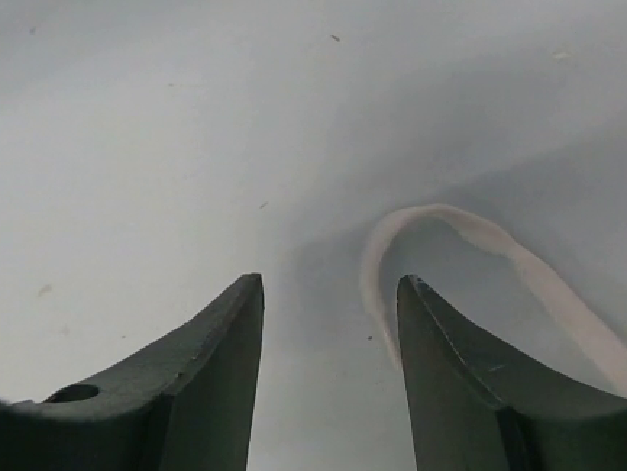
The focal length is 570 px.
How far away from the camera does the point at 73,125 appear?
0.184m

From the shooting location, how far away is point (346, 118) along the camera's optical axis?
0.171 m

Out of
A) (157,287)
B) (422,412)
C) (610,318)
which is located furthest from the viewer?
(157,287)

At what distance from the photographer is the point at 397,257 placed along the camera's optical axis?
0.170m

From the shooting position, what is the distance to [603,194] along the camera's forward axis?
160 millimetres

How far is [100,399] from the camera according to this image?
73 mm

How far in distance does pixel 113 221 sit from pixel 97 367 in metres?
0.048

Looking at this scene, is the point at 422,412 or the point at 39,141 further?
the point at 39,141

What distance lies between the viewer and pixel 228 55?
0.176 metres

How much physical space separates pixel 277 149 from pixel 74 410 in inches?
4.75

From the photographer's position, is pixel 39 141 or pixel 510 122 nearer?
pixel 510 122

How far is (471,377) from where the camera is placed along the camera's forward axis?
0.082 m

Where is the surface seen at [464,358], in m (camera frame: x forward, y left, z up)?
(0.090, -0.024, -0.020)

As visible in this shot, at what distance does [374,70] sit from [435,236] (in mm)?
53

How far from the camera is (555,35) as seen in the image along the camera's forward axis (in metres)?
0.161

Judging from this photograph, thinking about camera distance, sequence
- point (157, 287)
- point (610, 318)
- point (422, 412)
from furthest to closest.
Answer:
point (157, 287) → point (610, 318) → point (422, 412)

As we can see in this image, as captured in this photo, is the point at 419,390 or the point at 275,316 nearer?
the point at 419,390

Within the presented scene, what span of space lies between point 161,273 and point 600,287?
0.133 meters

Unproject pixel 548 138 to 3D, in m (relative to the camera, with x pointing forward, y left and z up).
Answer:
(0.162, -0.069, 0.028)

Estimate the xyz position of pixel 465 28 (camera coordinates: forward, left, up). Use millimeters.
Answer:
(165, -45, 61)

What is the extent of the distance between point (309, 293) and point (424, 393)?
0.069 metres

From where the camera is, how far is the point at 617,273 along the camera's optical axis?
160mm

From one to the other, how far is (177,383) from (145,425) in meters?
0.020
